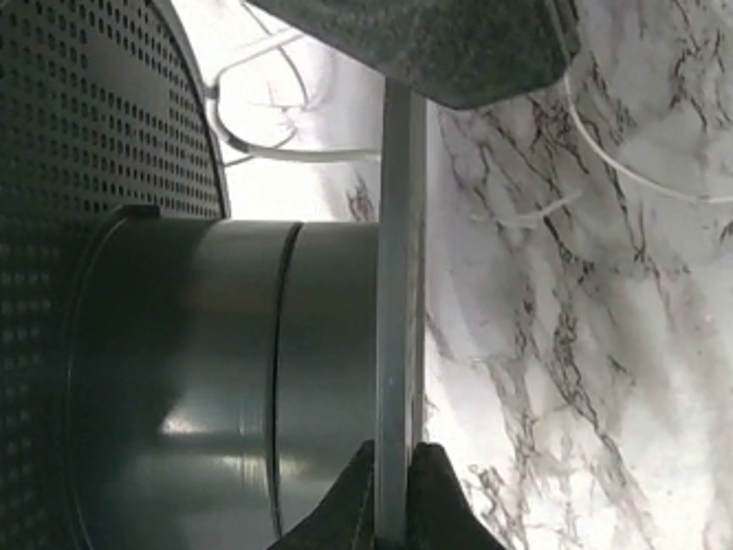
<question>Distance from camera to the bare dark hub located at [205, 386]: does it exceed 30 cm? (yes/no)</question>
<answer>no</answer>
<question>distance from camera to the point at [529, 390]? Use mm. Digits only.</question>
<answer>308</answer>
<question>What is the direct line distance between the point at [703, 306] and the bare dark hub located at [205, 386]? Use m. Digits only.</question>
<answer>0.161</answer>
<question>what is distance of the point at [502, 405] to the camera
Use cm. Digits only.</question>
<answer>31.9</answer>
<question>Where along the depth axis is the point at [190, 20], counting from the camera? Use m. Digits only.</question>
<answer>0.344</answer>
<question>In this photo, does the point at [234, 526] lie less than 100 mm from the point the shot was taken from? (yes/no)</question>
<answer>no</answer>
